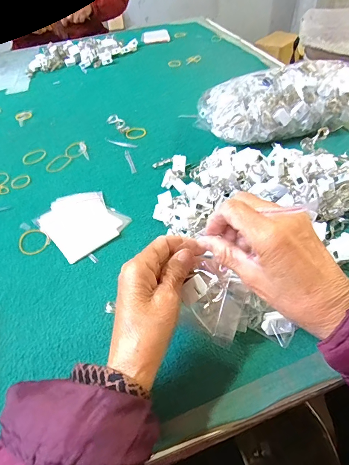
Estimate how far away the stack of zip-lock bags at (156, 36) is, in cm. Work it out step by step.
Opposite edges: (141, 38), (169, 35)
Real size ≈ 8.7 cm
Size in the image = √((169 − 141)² + (38 − 35)²) = 28 px
Focal length ≈ 330 px
Depth = focal length × real size / size in the image = 330 × 8.7 / 28 = 102.5 cm
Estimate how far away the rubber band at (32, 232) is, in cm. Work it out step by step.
Opposite edges: (18, 242), (50, 242)
Real size ≈ 4.3 cm
Size in the image = 50 − 18 = 32 px
Depth = focal length × real size / size in the image = 330 × 4.3 / 32 = 44.3 cm
